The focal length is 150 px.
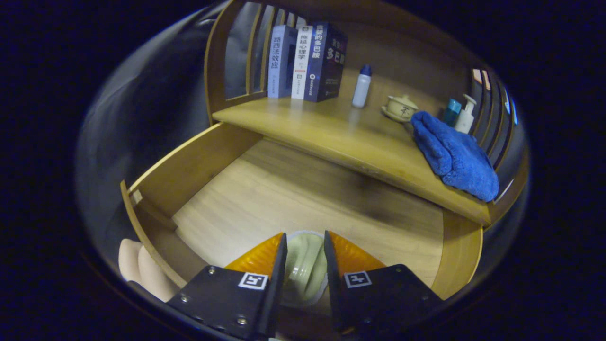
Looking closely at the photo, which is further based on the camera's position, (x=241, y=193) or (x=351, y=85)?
(x=351, y=85)

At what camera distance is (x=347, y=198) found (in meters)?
0.270

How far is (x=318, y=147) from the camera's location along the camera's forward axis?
0.565 ft

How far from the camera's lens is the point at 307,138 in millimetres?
182

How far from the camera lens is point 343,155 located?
0.164 m

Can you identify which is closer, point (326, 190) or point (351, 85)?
point (326, 190)

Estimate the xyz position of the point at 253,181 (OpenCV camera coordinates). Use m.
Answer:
(-0.101, 0.009, 0.281)

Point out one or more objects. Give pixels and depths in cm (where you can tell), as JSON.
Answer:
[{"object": "blue towel", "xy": [454, 154]}, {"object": "white bottle", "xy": [362, 86], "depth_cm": 28.6}, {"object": "pale dish", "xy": [304, 267]}, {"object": "books", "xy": [303, 61], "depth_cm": 24.7}, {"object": "tabletop", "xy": [331, 130], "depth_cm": 20.7}, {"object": "open drawer", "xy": [284, 199], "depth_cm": 25.8}]

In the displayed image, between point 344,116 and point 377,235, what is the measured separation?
0.243m

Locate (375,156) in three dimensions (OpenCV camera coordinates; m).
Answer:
(0.081, -0.028, 0.169)

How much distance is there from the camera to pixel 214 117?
225mm

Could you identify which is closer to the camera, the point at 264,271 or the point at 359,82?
the point at 264,271

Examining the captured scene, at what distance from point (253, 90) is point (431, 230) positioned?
0.515m

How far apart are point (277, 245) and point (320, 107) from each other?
0.959 ft

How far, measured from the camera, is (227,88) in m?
0.439

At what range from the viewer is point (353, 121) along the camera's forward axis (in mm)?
250

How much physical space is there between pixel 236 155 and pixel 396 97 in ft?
1.309

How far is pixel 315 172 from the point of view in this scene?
31.3 cm
